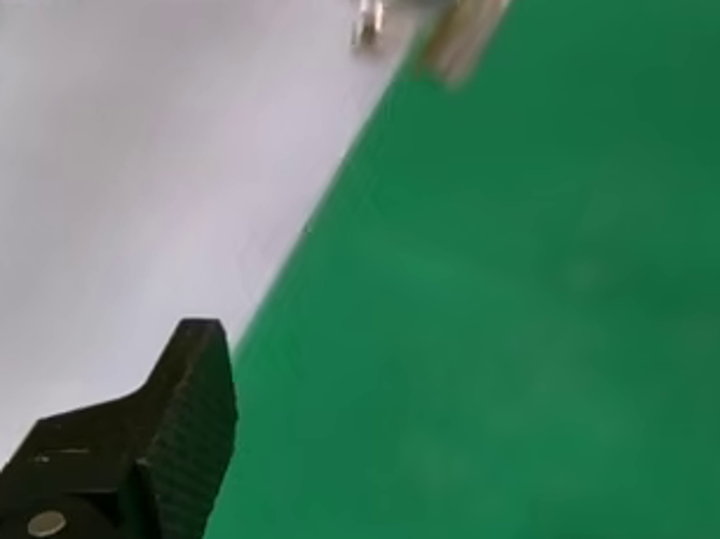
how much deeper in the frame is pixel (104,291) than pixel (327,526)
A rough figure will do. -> roughly 19 centimeters
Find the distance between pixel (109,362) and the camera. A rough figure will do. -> roughly 44 centimeters
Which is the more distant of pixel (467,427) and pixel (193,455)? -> pixel (467,427)
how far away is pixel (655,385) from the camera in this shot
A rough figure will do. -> roughly 27 centimeters
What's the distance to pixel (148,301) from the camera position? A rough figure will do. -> roughly 45 centimeters
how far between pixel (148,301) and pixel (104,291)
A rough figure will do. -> roughly 2 centimeters
